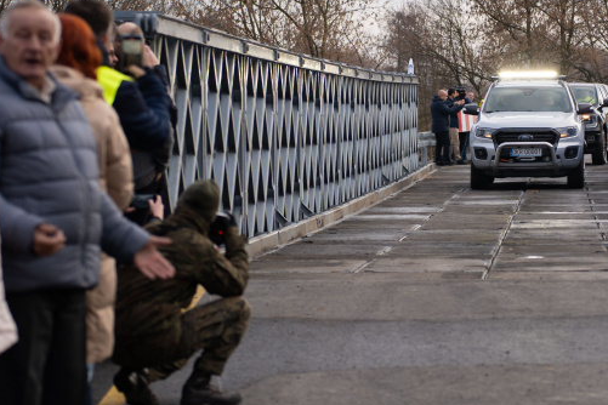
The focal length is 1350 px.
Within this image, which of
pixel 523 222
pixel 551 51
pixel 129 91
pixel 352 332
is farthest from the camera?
pixel 551 51

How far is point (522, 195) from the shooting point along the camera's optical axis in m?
24.0

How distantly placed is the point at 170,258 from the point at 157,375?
80 centimetres

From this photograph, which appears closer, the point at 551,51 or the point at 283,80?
the point at 283,80

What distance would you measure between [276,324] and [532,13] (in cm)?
4455

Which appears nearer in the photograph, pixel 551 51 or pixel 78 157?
pixel 78 157

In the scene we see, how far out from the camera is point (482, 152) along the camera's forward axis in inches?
995

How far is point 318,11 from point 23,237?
27.2 metres

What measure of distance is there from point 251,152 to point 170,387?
24.7ft

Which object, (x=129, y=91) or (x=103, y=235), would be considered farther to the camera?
(x=129, y=91)

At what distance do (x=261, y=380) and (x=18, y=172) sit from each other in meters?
3.15

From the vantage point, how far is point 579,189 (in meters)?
25.4

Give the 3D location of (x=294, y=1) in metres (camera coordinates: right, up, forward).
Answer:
(-0.23, 4.66, 31.44)

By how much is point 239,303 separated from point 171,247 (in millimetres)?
524

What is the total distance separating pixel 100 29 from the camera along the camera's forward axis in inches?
240

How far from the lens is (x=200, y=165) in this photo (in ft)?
40.9

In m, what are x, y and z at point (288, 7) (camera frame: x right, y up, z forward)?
(-0.37, 4.54, 31.56)

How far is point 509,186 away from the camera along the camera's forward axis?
26.7m

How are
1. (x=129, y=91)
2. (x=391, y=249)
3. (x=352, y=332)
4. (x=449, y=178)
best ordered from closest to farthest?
(x=129, y=91)
(x=352, y=332)
(x=391, y=249)
(x=449, y=178)

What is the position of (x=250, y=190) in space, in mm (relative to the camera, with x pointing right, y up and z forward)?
(-577, 126, 14771)

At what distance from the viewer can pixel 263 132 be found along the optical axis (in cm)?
1528

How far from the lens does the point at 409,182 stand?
28.3 m

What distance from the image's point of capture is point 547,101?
2662 cm
